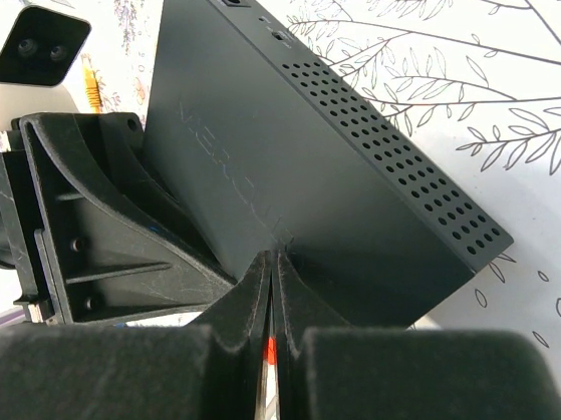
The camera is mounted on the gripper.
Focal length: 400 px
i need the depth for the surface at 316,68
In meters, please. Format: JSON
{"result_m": 0.136}
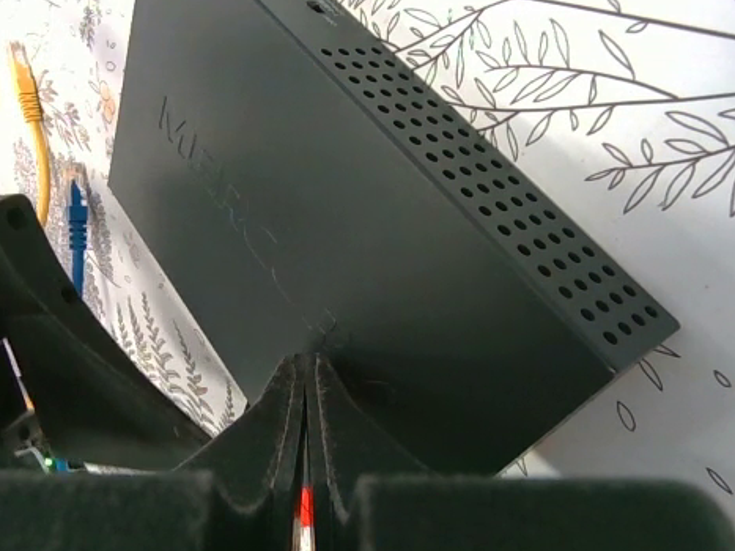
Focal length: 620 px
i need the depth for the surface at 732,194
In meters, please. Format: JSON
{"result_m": 0.104}
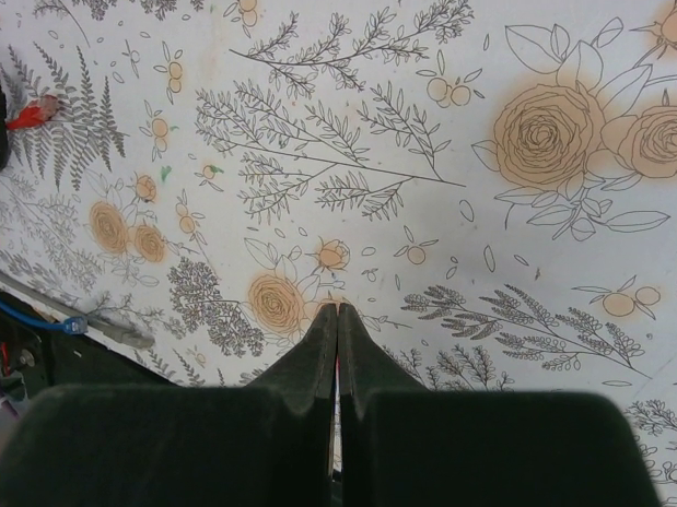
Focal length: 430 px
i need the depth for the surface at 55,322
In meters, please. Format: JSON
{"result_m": 0.392}
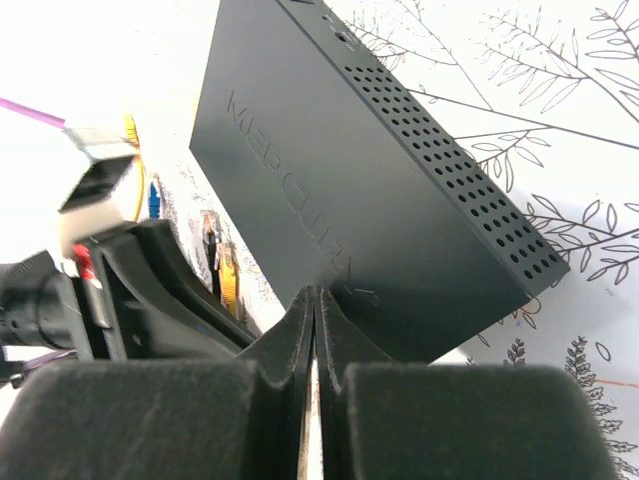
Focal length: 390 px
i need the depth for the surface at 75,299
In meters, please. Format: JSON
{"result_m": 0.216}
